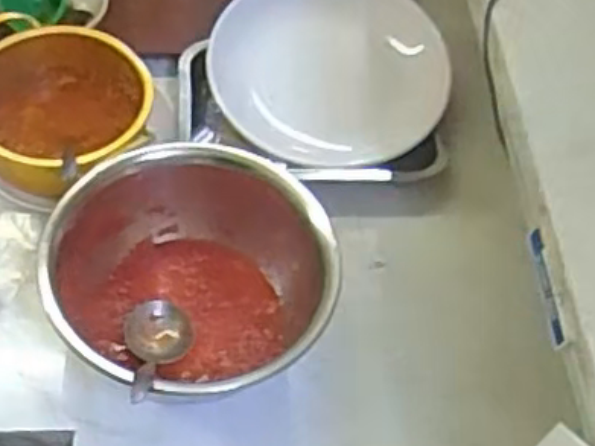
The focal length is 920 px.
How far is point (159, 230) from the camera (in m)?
0.72
